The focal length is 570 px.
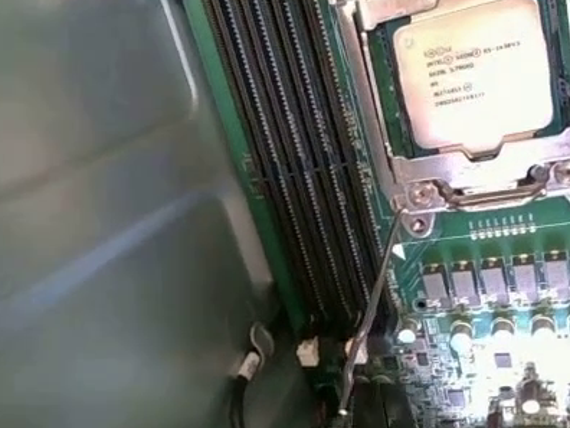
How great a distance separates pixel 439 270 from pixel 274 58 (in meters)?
0.093

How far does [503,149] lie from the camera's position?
17.1cm

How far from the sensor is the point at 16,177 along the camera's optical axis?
0.137m

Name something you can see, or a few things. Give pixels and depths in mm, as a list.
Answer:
- thin lever (373,300): 205 mm
- green board (553,307): 190 mm

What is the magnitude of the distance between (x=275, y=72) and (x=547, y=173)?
0.096 meters

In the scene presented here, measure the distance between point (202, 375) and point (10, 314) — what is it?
77mm

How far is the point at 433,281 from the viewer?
0.198 m

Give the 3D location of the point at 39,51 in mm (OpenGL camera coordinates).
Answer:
(-61, 41, -149)

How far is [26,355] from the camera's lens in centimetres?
13.3

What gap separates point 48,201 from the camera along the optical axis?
0.145 meters

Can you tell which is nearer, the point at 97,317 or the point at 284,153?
the point at 97,317

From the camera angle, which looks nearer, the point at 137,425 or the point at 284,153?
the point at 137,425

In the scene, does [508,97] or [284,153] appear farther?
[284,153]

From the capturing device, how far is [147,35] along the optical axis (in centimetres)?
18.9

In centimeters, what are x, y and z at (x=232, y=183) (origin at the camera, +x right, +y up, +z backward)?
(-1.9, 1.1, -22.0)

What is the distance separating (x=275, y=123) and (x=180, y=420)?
105mm

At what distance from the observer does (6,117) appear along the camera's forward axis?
5.41 inches

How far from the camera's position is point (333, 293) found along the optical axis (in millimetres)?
221
